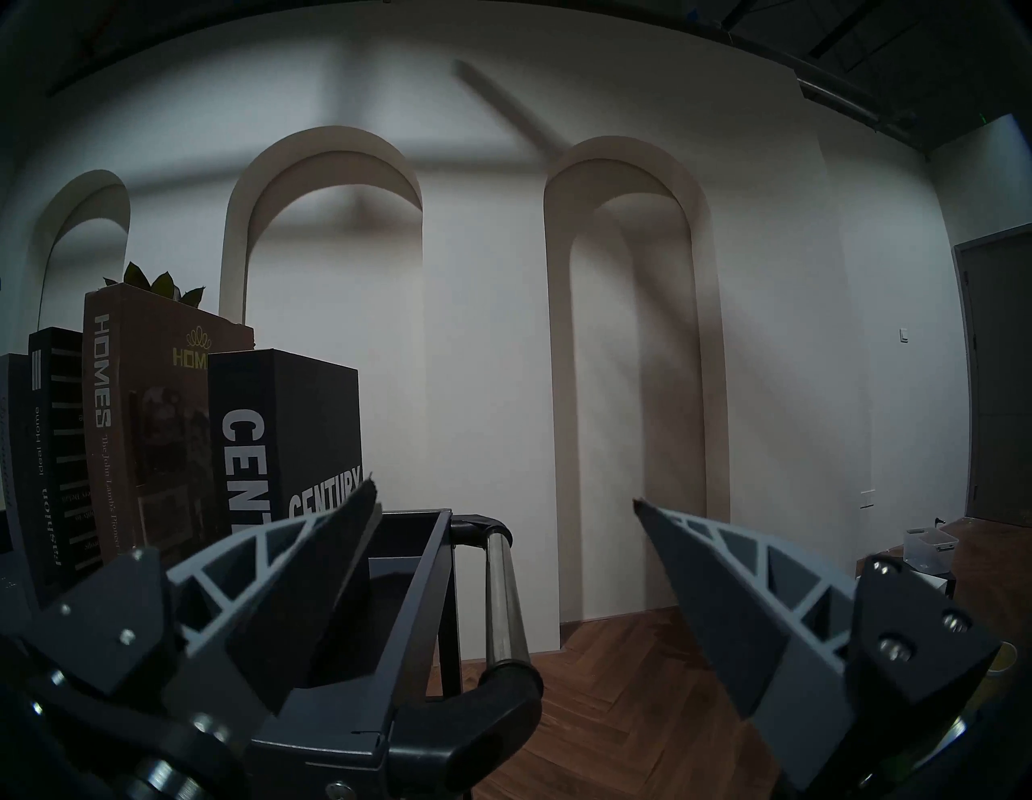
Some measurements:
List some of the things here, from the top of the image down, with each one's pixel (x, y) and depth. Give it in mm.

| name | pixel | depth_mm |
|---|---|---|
| green plant | [164, 286] | 1123 |
| brown book | [145, 354] | 229 |
| black book | [286, 441] | 233 |

